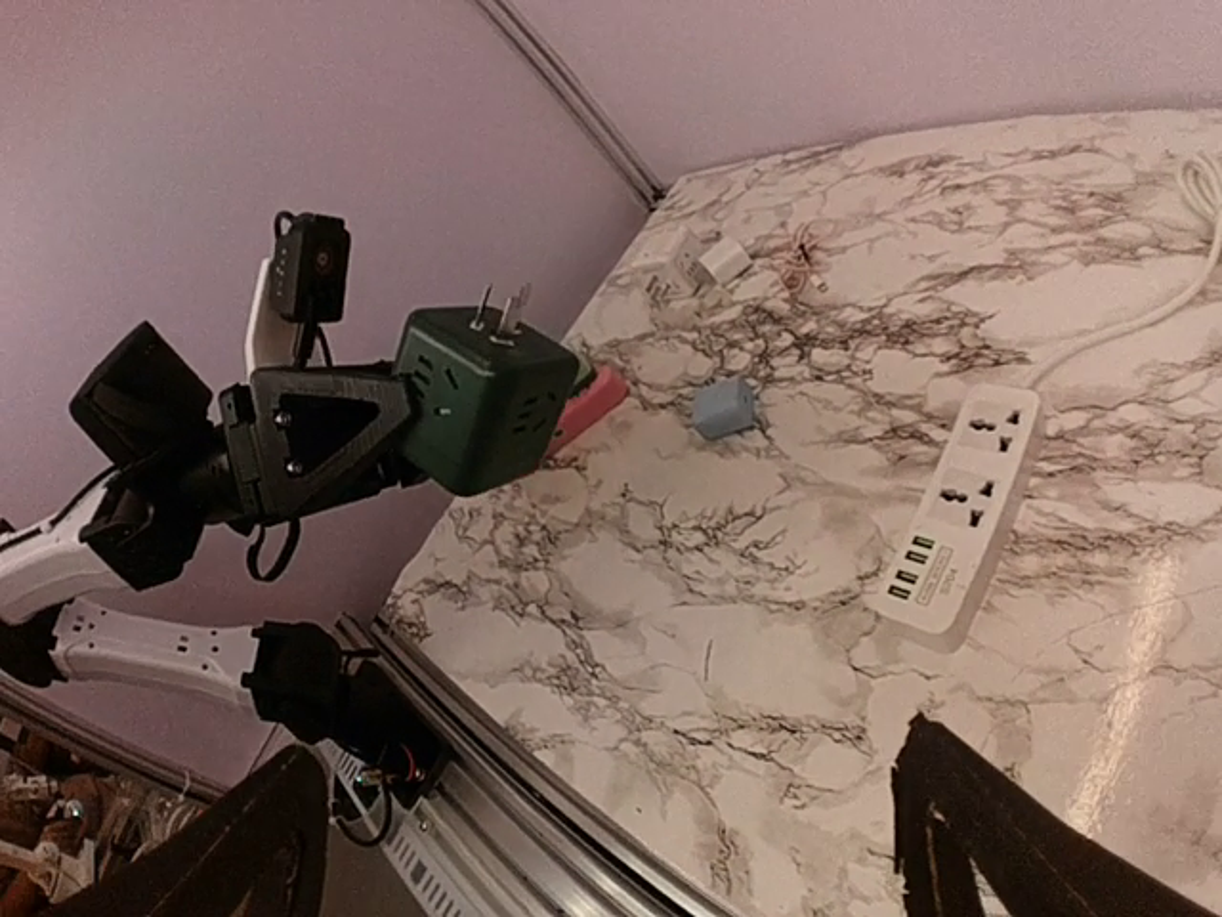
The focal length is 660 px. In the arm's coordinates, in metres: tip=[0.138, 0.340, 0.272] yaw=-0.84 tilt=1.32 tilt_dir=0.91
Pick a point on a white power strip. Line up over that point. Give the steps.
White power strip: pixel (930, 591)
Where the gripper would land: (927, 883)
Error right in the picture ≈ 0.045 m
Error up in the picture ≈ 0.140 m
Picture right, in the arm's axes = (cos(yaw), sin(yaw)) = (cos(-0.84), sin(-0.84)) = (0.667, -0.745)
Picture up, in the arm's axes = (-sin(yaw), cos(yaw)) = (0.745, 0.667)
Move = error right * picture right + error up * picture up = 0.045 * (0.667, -0.745) + 0.140 * (0.745, 0.667) = (0.134, 0.060) m
Goal = tip + move = (0.138, 0.340) + (0.134, 0.060) = (0.272, 0.400) m
Length of the move = sqrt(0.134^2 + 0.060^2) = 0.147 m
Lined up before the move (within 0.02 m)? 0.147 >= 0.02, so no
